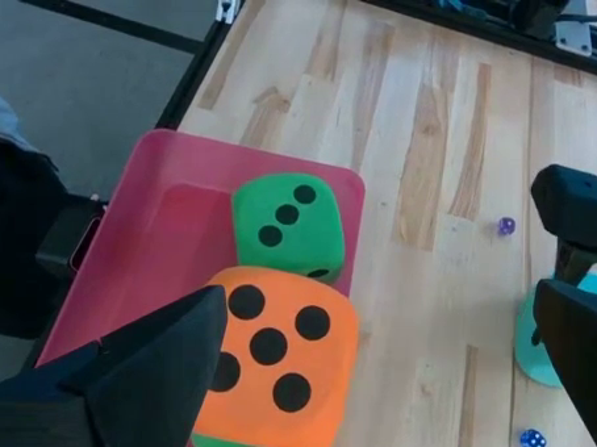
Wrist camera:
To get the tiny blue die seen at [531, 439] over to the orange die seen at [275, 400], would it have to go right or left in the image?
Answer:
Left.
For moving the green die seen at [287, 214] to the orange die seen at [275, 400], state the direction in the image: up or down.
Answer:
Down.
Which way, up or down in the image, would the tiny blue die seen at [531, 439] have to slide to end up at the green die seen at [287, 214]?
Answer:
Up.
